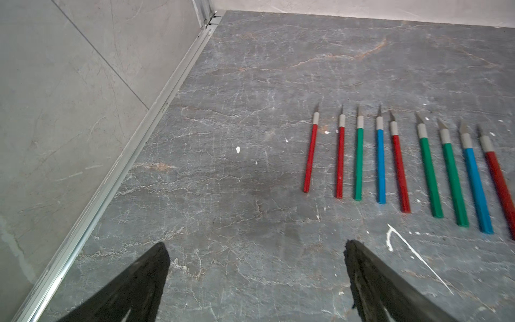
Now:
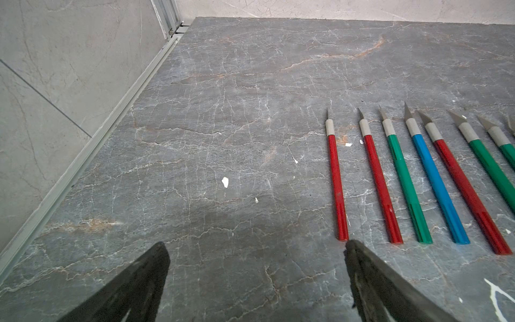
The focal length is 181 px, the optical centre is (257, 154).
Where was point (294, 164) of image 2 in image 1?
[285, 142]
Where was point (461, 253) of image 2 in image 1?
[379, 209]
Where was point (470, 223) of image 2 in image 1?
[394, 193]
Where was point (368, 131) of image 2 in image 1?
[343, 123]
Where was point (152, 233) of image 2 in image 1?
[193, 174]
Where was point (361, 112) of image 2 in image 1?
[343, 108]
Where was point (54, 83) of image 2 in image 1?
[129, 71]
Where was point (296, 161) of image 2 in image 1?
[287, 140]
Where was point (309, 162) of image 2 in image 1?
[296, 142]
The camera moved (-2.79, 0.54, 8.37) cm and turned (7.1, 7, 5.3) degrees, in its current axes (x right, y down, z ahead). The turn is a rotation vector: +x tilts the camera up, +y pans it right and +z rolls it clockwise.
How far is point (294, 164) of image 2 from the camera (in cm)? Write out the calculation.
In image 1: (285, 142)
Lens distortion: small
Corrected for the turn = (285, 142) rotated by (-7.1, -7, -5.3) degrees = (262, 163)
Disparity in x = 262 - 294 = -32 px
Pixels from centre = 262 - 257 = 5 px
Depth = (focal length * move right - pixels from centre * move ahead) / disparity = (181 * (-2.79) - 5 * 8.37) / (-32) = (-504.99 - 41.85) / (-32) = -546.84 / (-32) = 17.1 cm
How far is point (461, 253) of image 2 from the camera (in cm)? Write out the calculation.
In image 1: (379, 209)
Lens distortion: small, but non-square pixels can throw off triangulation
Depth by eye: about 13.1 cm
